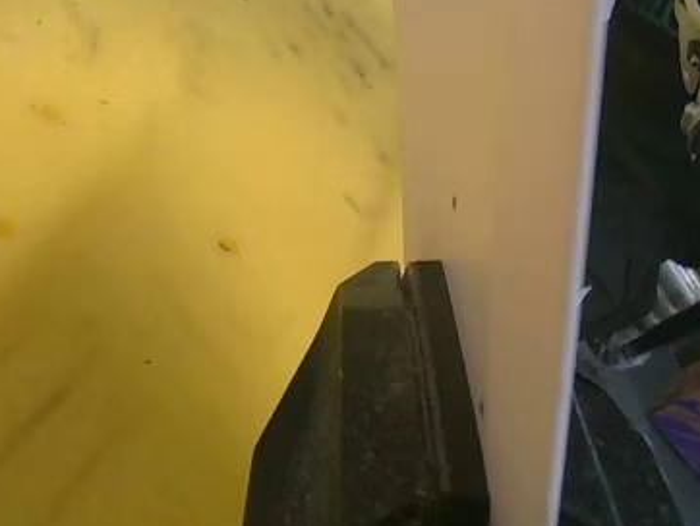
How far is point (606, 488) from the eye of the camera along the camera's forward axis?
0.064 meters

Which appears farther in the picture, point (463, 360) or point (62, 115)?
point (62, 115)

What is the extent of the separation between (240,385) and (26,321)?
4.2 cm

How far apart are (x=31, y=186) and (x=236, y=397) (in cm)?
5.5

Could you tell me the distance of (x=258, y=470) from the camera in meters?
0.066

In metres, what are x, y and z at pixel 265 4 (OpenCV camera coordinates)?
(-0.026, -0.081, 0.239)

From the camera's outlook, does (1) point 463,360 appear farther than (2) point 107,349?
No

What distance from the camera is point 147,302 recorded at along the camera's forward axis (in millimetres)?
146

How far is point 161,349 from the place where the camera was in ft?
0.466

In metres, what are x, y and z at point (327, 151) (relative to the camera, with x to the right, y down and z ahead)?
(-0.006, -0.031, 0.217)

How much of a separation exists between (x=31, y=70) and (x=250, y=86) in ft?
0.211

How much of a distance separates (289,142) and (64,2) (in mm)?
65

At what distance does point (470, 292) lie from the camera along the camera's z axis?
67 millimetres

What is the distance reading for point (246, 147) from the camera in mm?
193

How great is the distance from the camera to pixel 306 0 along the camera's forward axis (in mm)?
259

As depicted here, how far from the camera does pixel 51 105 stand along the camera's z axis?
157 mm
